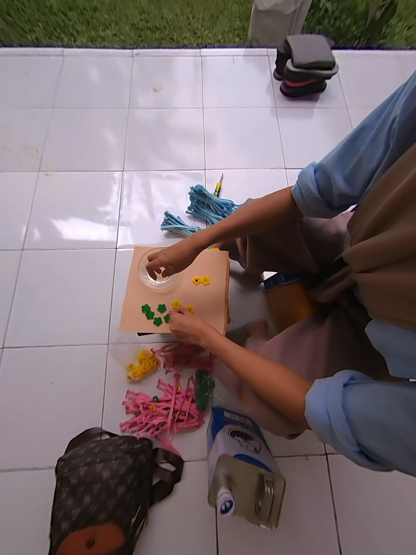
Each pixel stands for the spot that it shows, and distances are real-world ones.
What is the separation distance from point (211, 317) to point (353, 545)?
3.239 feet

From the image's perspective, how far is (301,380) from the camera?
0.274m

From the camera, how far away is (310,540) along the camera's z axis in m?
0.644

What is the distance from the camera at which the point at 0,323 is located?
0.817 meters

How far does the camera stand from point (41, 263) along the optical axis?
0.743 m

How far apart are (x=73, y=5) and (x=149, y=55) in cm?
104.0

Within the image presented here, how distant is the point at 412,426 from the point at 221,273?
1.331 feet

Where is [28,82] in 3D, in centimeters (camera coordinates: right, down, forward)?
(-98.1, -106.9, 97.8)

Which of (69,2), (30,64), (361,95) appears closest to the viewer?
(30,64)

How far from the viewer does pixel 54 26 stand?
1.267 m

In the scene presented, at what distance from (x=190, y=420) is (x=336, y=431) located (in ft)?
1.813

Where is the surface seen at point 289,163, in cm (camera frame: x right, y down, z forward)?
(56.9, -79.9, 125.0)

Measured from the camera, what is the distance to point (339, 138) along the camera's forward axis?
114.2 centimetres

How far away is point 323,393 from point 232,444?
1.291ft

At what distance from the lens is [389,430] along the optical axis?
0.168 meters

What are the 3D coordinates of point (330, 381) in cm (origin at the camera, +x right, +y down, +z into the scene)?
(16.2, 13.7, 23.6)

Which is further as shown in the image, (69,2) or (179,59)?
(69,2)

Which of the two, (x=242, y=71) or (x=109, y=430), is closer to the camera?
(x=109, y=430)

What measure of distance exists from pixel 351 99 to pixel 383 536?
81.01 inches

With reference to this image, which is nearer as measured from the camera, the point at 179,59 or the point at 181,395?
the point at 181,395

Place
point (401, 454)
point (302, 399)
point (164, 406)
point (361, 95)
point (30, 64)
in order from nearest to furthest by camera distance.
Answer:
point (401, 454), point (302, 399), point (164, 406), point (30, 64), point (361, 95)

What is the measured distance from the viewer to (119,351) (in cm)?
67.7

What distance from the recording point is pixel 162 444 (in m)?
0.591
